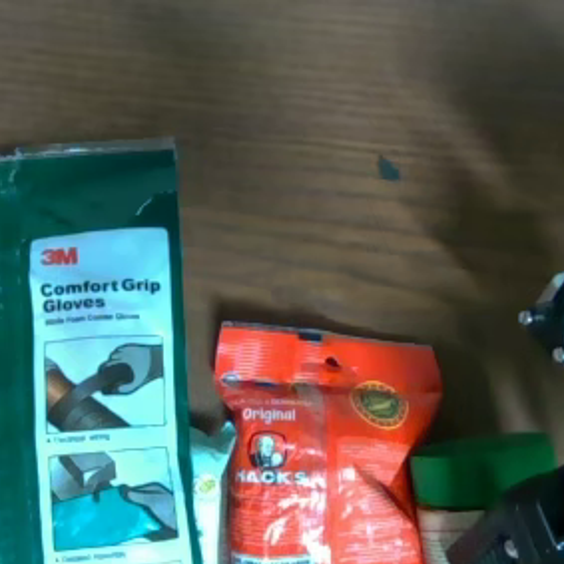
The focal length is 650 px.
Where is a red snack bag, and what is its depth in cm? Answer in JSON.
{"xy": [329, 395], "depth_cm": 30.2}
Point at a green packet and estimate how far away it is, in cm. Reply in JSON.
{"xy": [36, 409], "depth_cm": 26.9}
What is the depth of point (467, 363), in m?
0.350
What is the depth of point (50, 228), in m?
0.283
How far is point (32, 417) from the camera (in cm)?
26.9
